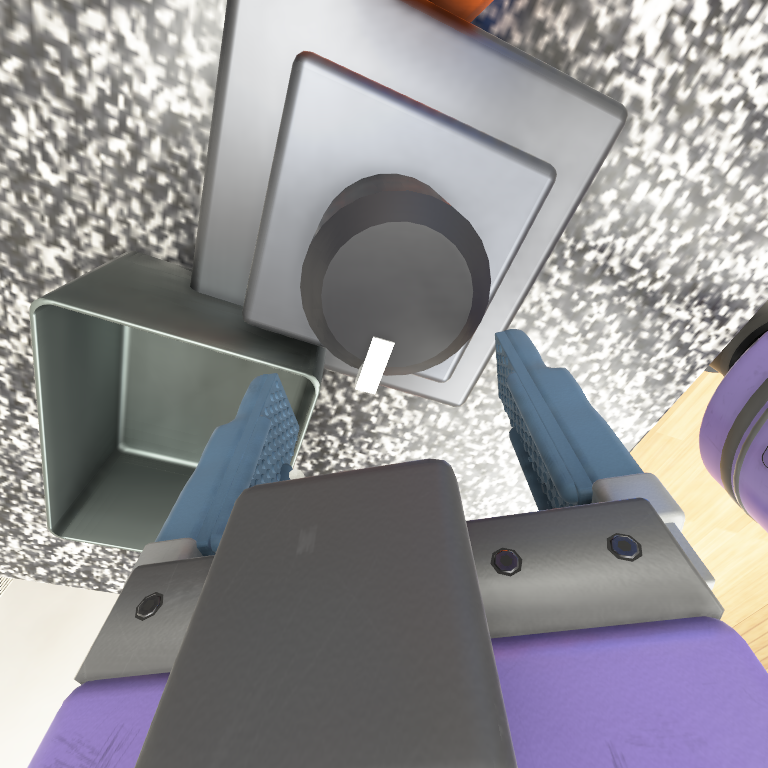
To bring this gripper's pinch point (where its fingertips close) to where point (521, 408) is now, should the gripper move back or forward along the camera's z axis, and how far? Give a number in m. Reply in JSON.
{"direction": "back", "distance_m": 0.047}

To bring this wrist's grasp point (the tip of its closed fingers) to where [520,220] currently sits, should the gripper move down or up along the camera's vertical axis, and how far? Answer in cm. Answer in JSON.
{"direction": "up", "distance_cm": 7.5}

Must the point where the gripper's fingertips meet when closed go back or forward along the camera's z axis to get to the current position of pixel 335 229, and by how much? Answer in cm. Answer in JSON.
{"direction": "back", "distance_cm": 2.8}

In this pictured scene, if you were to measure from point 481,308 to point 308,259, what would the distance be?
63 mm

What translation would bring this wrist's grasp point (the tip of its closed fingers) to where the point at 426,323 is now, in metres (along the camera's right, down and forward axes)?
(0.013, -0.021, -0.014)

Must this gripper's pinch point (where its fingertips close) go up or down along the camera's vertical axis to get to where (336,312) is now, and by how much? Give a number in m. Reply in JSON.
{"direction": "up", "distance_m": 0.024}

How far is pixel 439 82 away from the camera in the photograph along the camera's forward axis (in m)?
0.194

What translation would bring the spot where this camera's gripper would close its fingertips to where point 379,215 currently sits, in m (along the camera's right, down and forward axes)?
(-0.004, -0.052, -0.032)

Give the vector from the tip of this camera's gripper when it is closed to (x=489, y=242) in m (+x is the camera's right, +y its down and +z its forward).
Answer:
(0.047, -0.066, 0.033)

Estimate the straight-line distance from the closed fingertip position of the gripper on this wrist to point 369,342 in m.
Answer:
0.020

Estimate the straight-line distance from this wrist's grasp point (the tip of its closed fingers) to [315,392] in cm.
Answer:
7.3

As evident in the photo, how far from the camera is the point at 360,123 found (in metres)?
0.164

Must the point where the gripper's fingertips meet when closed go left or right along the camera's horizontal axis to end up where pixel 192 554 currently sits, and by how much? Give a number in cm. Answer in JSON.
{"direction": "left", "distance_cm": 4.5}

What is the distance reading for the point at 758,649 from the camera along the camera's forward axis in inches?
105.29

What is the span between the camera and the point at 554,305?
0.970ft

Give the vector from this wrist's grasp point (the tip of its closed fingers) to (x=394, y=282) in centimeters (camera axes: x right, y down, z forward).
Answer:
(0.1, -3.4, -2.2)

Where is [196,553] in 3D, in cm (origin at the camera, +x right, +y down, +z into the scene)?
(-4.3, 3.9, 9.2)

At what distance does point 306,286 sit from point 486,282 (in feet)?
0.206

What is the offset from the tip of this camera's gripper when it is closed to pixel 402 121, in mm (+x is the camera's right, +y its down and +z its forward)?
(5, -106, 6)

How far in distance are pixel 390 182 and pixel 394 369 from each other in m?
0.068
